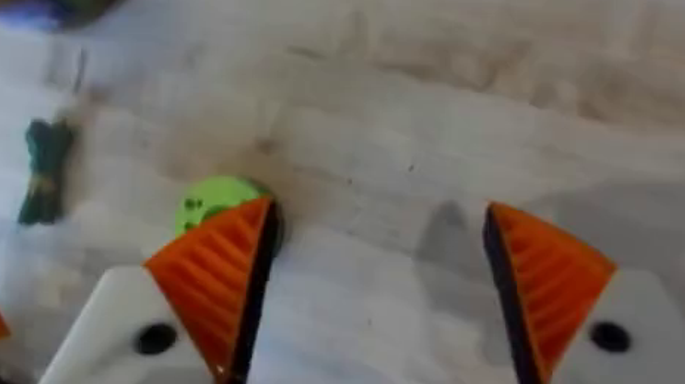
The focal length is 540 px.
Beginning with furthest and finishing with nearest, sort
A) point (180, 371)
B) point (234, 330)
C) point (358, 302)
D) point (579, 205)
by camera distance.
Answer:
point (358, 302), point (579, 205), point (234, 330), point (180, 371)

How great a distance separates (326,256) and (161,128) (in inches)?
7.38

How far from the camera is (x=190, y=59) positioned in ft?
1.558

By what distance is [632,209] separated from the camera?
1.175 ft

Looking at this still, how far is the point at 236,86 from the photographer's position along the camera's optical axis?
0.459 m

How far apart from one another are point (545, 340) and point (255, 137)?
1.126ft

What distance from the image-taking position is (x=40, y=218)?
49.5 centimetres

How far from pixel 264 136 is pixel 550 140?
0.223 metres

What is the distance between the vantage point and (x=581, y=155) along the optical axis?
370mm

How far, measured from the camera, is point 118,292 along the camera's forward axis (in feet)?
0.543

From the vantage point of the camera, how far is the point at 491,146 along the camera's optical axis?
0.390 metres

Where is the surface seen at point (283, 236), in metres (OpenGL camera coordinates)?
(-0.047, -0.036, -0.439)

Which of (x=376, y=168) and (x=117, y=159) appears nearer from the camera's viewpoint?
(x=376, y=168)

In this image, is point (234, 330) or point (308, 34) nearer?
point (234, 330)

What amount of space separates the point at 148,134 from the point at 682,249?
42.9 cm

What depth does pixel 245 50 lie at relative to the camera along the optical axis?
459 mm

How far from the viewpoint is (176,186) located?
472 mm

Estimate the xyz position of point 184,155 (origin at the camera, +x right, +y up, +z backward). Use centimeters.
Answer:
(-13.5, 3.1, -47.1)

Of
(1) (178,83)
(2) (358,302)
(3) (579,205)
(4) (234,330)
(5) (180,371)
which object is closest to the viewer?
(5) (180,371)

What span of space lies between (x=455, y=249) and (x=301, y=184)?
0.133 meters

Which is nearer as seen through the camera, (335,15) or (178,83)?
(335,15)

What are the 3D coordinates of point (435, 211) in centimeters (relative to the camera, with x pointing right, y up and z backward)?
(7.0, -1.4, -40.0)

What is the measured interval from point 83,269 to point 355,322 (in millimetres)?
260
